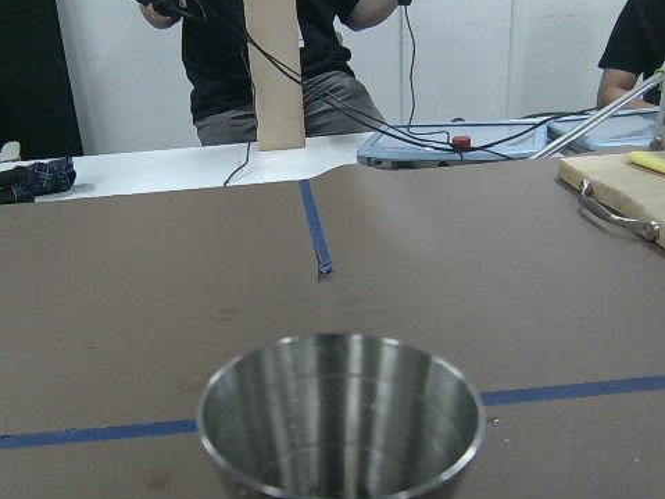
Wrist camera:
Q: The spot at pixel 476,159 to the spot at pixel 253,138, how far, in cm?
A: approx 67.1 cm
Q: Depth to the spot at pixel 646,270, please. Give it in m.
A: 0.430 m or so.
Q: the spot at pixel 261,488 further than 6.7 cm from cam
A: yep
